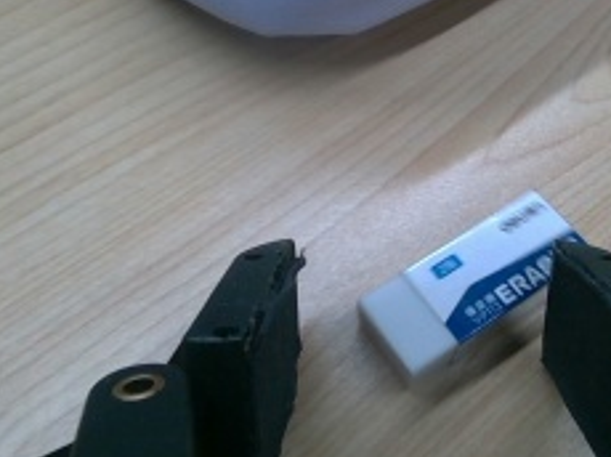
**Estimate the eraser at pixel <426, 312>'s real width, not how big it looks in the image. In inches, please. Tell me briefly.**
The width across the eraser at pixel <426, 312> works out to 0.6 inches.

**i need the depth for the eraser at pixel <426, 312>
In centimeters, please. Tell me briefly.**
Measured from the camera, the eraser at pixel <426, 312> is 10.2 centimeters away.

